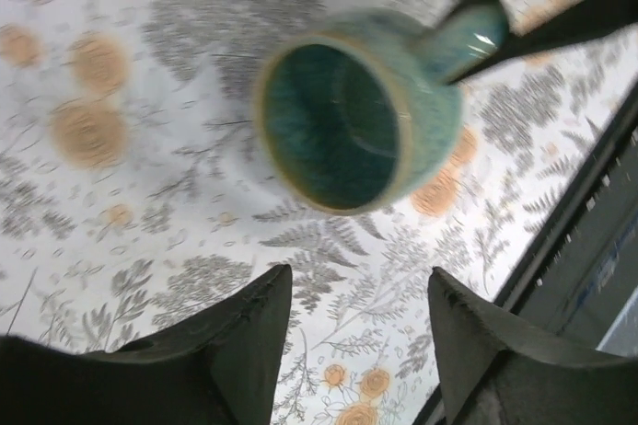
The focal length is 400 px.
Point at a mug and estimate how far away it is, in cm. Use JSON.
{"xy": [357, 101], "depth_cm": 22.7}
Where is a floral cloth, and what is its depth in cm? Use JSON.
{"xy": [135, 213], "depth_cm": 25.6}
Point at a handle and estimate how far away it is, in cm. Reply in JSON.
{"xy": [471, 32], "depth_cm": 15.9}
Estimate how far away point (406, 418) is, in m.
0.369
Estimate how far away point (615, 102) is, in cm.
35.2
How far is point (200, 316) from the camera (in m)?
0.093
